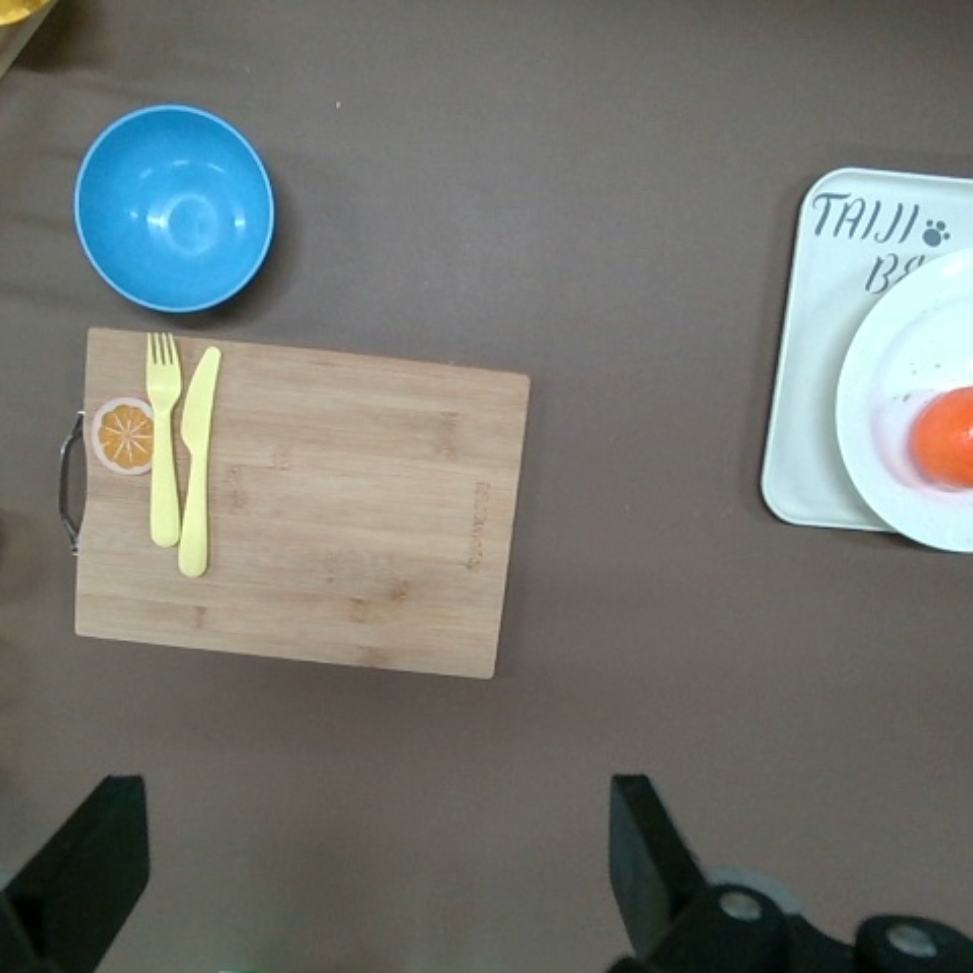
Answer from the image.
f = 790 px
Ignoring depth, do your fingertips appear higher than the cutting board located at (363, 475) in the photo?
No.
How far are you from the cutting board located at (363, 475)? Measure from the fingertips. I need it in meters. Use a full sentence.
The straight-line distance between the gripper tips and the cutting board located at (363, 475) is 0.438 m.
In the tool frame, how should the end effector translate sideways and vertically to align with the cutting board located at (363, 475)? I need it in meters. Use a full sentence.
Aligning the claw with the cutting board located at (363, 475) in the gripper's own frame takes 0.041 m left and 0.039 m up.
